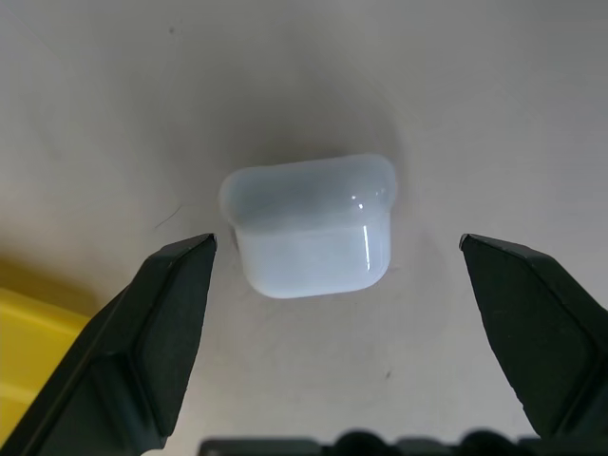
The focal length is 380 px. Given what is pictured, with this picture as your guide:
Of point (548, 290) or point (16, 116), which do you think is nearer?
point (548, 290)

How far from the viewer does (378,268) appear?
0.117 meters

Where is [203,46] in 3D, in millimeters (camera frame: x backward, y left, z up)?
(-103, 28, 51)

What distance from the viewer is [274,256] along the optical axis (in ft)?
0.358

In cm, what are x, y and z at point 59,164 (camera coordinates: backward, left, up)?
(-11.3, 7.5, 2.0)

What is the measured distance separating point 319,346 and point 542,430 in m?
0.075

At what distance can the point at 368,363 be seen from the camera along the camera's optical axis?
0.139m

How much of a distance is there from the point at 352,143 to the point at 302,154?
1.5 centimetres

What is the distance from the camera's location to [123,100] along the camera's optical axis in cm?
10.7

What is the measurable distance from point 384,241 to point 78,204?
97 millimetres

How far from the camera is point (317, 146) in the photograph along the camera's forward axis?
0.111 meters

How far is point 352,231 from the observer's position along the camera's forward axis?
0.105 meters

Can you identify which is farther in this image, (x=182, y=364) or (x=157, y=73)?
(x=157, y=73)

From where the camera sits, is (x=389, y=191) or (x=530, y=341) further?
(x=389, y=191)

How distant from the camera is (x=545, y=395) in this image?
0.072m

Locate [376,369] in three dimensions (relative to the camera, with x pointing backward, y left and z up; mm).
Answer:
(-140, -27, -52)

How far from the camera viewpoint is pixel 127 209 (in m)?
0.118

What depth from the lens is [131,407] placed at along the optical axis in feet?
0.206

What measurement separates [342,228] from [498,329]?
46 mm

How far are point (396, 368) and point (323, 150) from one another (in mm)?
86
